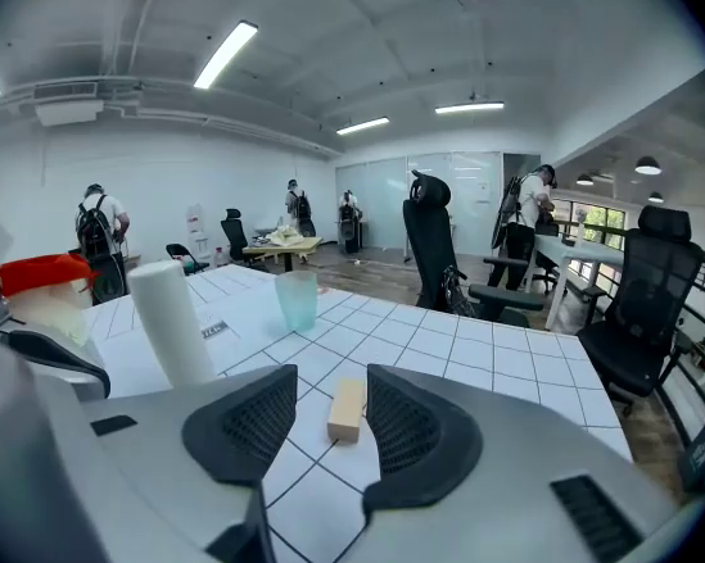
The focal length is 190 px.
- What depth would a depth sensor at the camera report for the point at x=335, y=217?
- 5.76 metres
- Looking at this photo, what's the depth of the point at x=500, y=171?
- 3.28 metres
- Is the point at x=212, y=234 at a shallower depth than the point at x=382, y=253? (Y/N)
- Y
- Find the depth of the point at x=285, y=112.
- 3.18 metres
- Report the depth value at the point at x=225, y=139.
- 2.69 metres
- Determine whether the point at x=492, y=132 is located at a distance greater than 1.4 metres from the camera. (Y/N)
- Y
